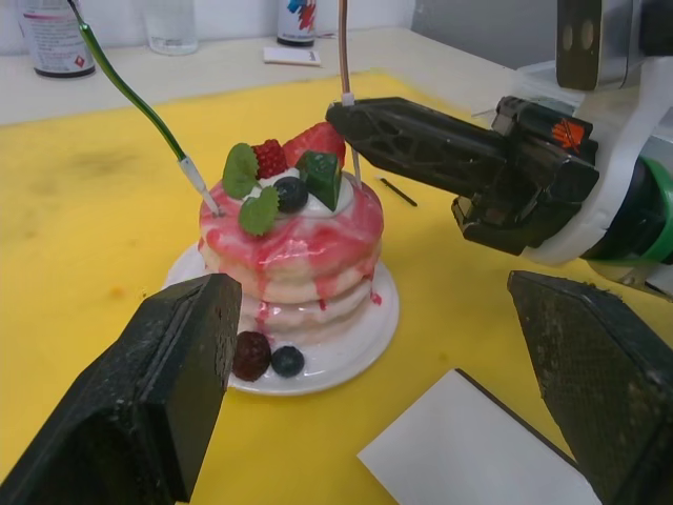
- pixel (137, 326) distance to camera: 69 mm
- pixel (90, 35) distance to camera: 138 mm
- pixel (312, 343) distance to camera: 190 mm
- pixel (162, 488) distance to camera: 63 mm
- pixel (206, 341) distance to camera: 73 mm
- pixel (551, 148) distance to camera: 141 mm
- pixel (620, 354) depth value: 64 mm
